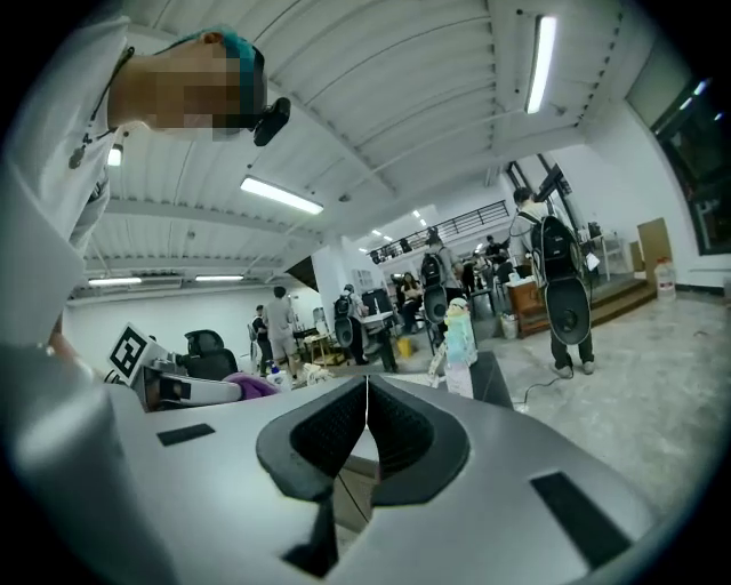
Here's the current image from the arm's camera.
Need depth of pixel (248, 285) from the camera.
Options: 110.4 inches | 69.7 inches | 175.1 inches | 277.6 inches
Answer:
175.1 inches
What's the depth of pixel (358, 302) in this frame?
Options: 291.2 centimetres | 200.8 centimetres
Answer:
291.2 centimetres
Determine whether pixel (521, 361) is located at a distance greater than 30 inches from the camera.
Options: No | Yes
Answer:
Yes
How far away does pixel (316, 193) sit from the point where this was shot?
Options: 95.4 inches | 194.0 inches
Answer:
95.4 inches
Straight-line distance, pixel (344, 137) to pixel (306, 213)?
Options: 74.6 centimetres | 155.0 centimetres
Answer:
155.0 centimetres
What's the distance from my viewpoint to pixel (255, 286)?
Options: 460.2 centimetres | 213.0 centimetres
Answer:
460.2 centimetres
